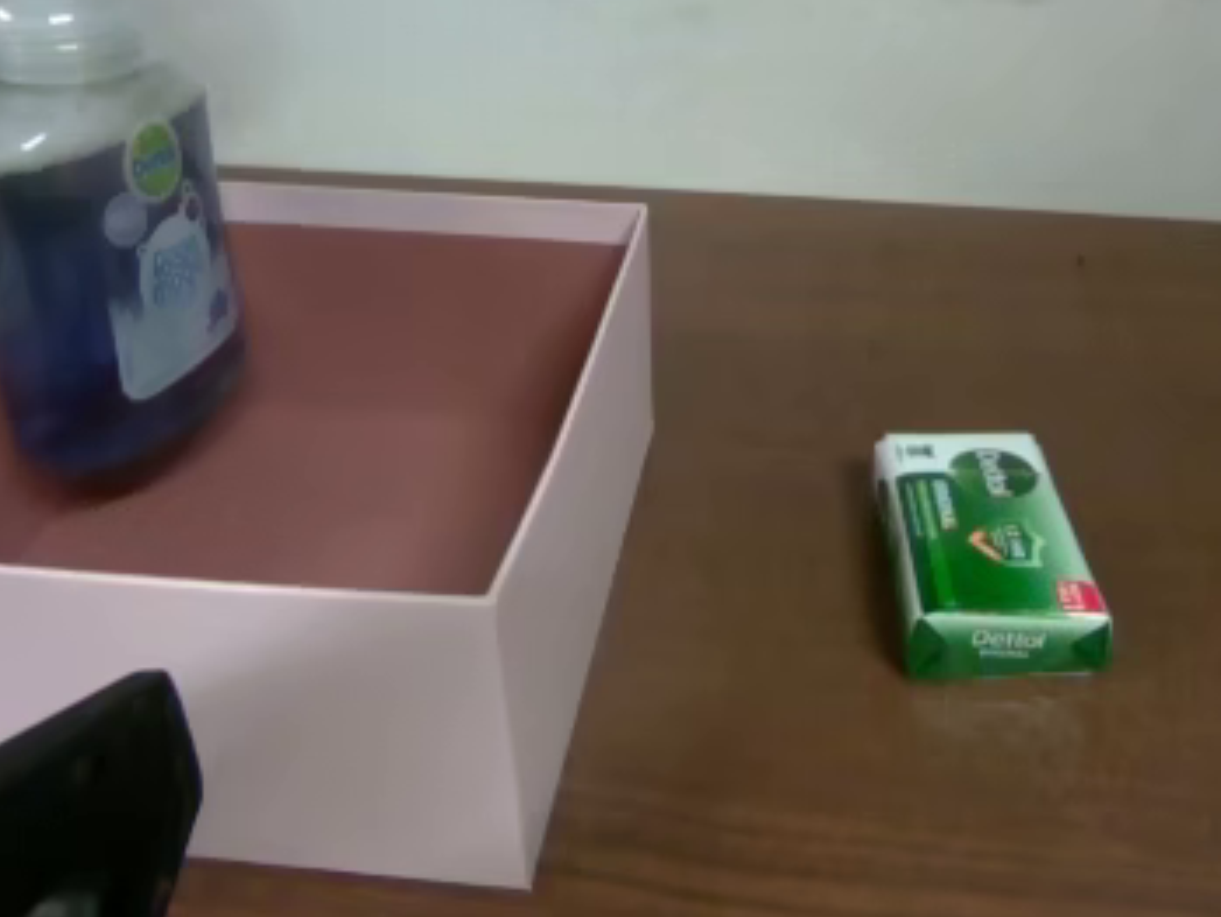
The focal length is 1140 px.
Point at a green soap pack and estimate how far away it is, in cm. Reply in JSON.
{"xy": [984, 554], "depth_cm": 32.9}
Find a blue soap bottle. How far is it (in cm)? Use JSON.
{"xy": [68, 145], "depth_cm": 28.6}
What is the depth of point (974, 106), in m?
0.598
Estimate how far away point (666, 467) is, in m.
0.411
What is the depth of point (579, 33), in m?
0.599
